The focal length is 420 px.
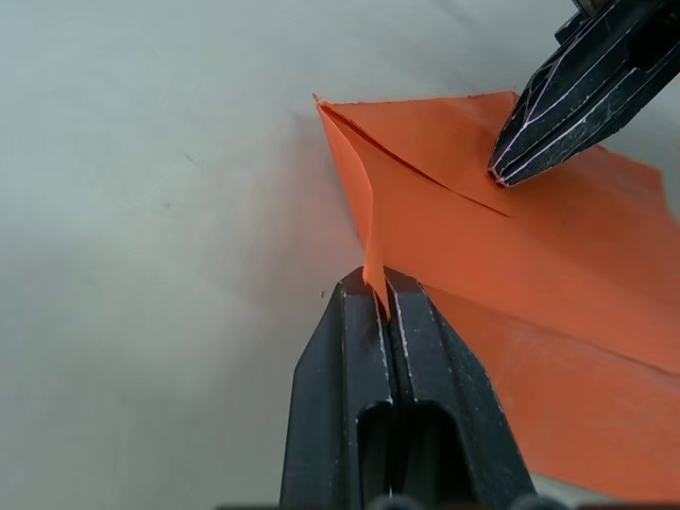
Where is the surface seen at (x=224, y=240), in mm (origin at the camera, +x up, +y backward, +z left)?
(4, -108, 30)

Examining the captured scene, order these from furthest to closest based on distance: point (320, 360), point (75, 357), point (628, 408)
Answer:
point (628, 408) > point (75, 357) > point (320, 360)

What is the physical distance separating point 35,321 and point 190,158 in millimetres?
55

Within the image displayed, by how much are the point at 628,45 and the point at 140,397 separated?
164mm

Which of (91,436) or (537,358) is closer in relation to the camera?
(91,436)

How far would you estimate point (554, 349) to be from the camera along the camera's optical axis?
0.110 metres

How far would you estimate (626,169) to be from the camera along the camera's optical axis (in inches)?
6.68

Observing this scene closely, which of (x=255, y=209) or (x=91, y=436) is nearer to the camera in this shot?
(x=91, y=436)

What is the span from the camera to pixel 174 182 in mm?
112

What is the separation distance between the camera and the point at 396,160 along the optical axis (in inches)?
5.02

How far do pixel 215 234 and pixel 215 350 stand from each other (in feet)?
0.102

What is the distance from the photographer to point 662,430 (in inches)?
4.36

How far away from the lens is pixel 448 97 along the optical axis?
0.165 metres

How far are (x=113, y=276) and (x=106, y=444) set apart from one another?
3.6 cm

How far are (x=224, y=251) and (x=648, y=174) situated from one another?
179mm

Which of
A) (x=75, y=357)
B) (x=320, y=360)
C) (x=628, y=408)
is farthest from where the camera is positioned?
(x=628, y=408)

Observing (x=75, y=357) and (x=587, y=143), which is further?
(x=587, y=143)

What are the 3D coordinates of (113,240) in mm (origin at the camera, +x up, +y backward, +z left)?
(3, -99, 54)

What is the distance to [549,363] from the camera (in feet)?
0.352

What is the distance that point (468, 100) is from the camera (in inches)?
6.48

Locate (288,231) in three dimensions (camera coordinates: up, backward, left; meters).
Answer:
(0.006, -0.115, 0.014)

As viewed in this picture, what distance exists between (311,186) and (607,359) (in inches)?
3.79

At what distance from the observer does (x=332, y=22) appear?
166mm
